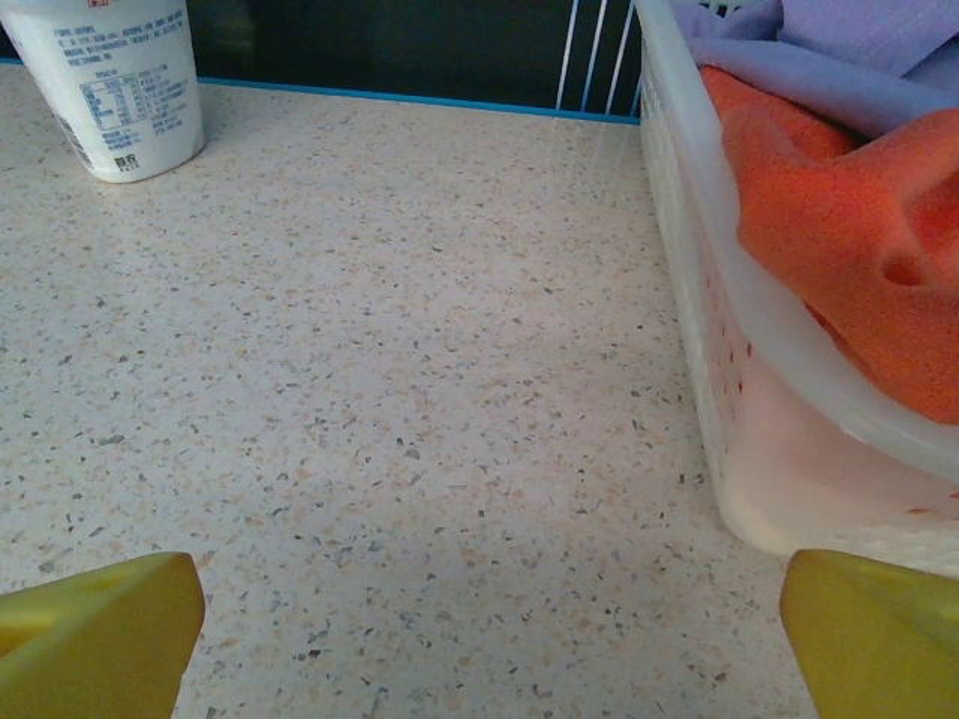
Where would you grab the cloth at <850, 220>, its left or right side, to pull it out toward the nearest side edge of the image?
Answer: right
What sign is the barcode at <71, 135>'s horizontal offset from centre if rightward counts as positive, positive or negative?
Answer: negative
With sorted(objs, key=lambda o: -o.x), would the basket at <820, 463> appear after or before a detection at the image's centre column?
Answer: before
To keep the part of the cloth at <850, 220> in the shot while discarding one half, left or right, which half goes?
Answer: left
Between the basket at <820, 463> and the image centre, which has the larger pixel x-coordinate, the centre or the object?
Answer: the object
